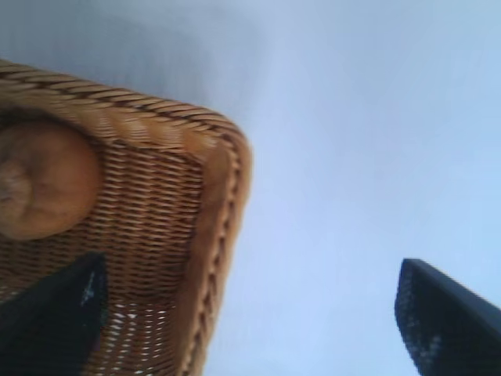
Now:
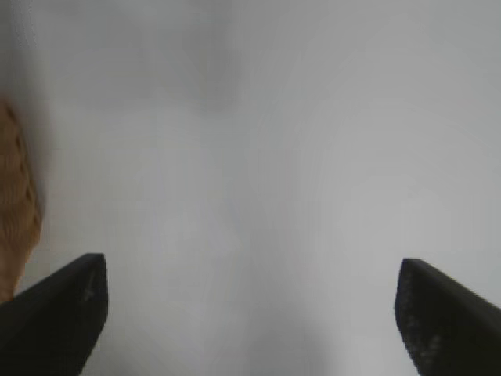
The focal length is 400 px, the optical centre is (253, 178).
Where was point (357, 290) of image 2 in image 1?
out of view
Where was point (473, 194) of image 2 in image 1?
out of view
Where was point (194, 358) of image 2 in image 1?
out of view
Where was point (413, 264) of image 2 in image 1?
on the gripper
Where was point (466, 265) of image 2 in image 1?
out of view
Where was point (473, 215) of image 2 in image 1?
out of view
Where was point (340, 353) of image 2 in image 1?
out of view
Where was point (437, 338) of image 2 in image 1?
on the gripper
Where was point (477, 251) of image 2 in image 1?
out of view
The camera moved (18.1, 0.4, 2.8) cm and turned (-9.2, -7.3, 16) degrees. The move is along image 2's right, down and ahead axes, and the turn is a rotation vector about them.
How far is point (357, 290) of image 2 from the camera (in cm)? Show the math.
In image 1: out of view, so can't triangulate
Estimated depth ≈ 32.7 cm
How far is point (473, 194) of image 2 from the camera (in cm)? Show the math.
In image 1: out of view, so can't triangulate
Estimated depth ≈ 31.1 cm
